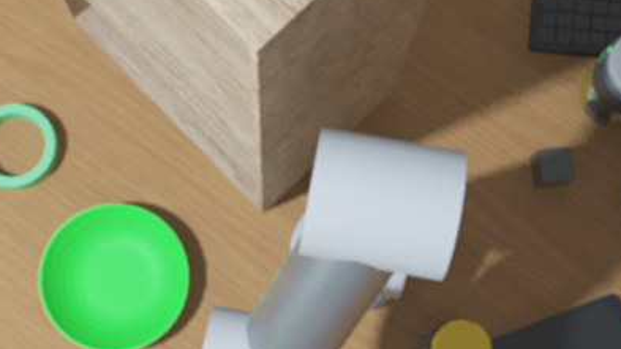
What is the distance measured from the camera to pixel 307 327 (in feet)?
2.99

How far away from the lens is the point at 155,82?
134.9cm

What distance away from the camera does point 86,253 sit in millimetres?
1305

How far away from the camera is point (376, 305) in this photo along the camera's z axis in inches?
50.33
